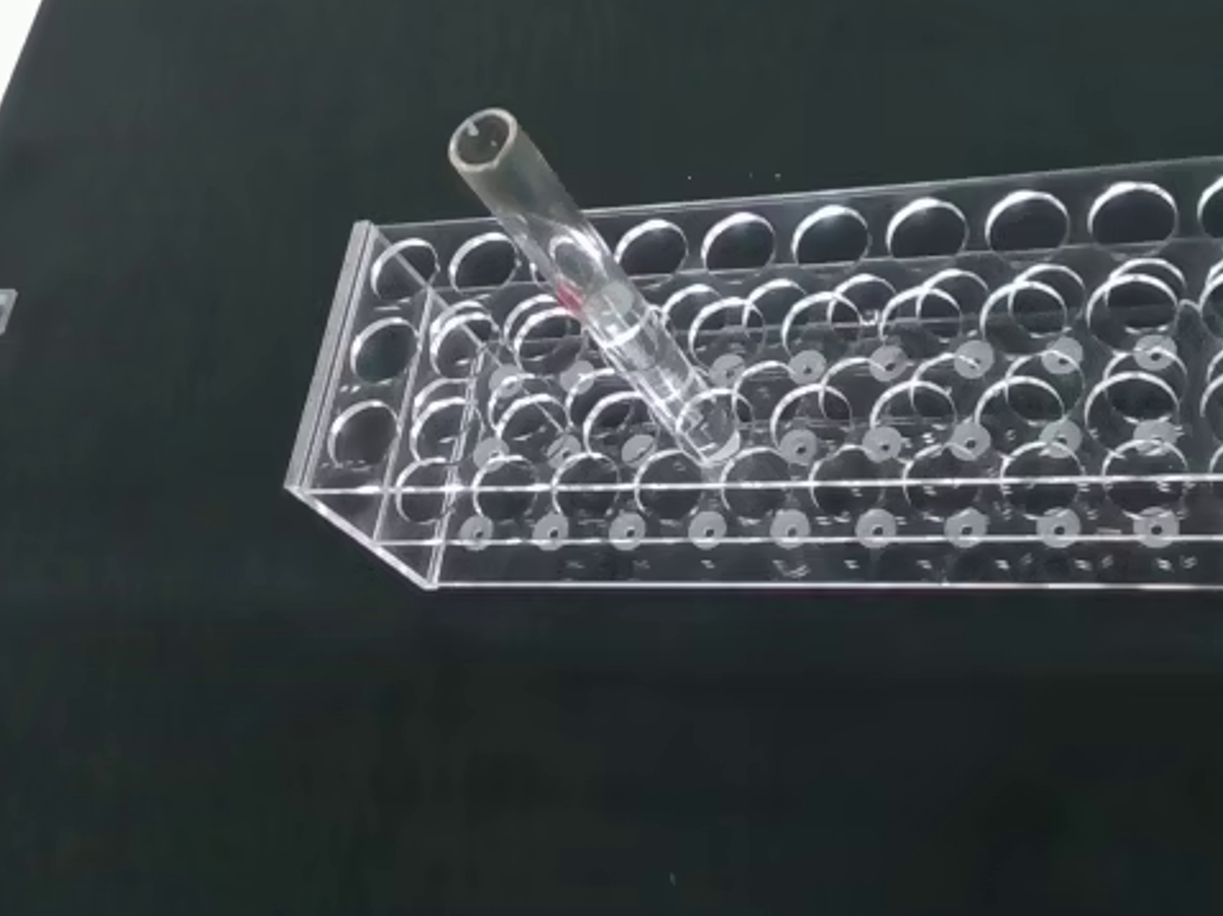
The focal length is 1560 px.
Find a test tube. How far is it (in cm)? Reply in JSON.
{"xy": [497, 159], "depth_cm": 31.6}
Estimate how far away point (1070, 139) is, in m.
0.458
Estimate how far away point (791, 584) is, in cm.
41.9
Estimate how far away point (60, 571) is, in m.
0.499
